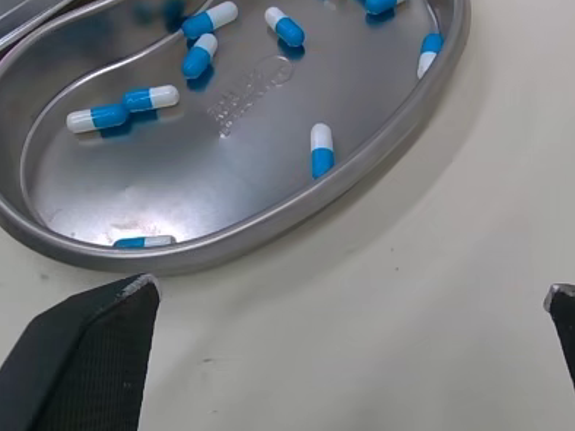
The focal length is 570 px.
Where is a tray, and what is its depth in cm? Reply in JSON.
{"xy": [210, 174], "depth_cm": 19.4}
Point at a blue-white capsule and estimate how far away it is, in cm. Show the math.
Location: (219, 15)
Opposite edges: (184, 32), (236, 8)
Size in the image = √((236 − 184)² + (32 − 8)²) = 57 px
Actual size ≈ 2.2 cm
Distance from the camera = focal length × actual size ÷ size in the image = 570 × 2.2 ÷ 57 = 22.0 cm
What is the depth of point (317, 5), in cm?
22.2
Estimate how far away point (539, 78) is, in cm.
20.8
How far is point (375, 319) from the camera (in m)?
0.168
